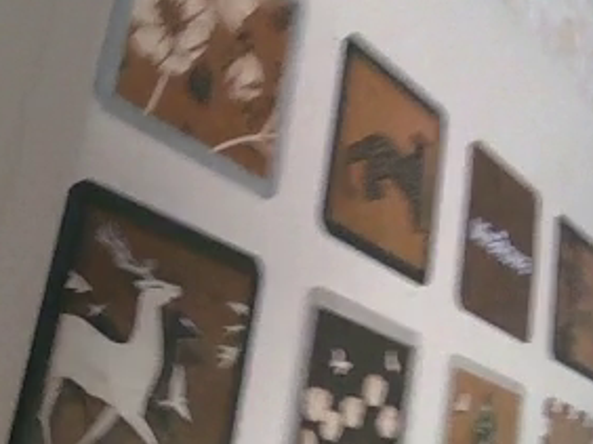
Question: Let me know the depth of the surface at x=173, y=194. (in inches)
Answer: About 4.6 inches.

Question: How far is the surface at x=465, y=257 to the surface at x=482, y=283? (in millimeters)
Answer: About 10 millimeters.

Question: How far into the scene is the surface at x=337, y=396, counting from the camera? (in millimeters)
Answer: About 147 millimeters.

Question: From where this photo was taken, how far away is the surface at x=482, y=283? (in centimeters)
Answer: About 19.4 centimeters.

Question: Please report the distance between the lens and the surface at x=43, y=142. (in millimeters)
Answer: About 109 millimeters.

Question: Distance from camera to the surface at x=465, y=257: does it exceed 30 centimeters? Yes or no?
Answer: No.

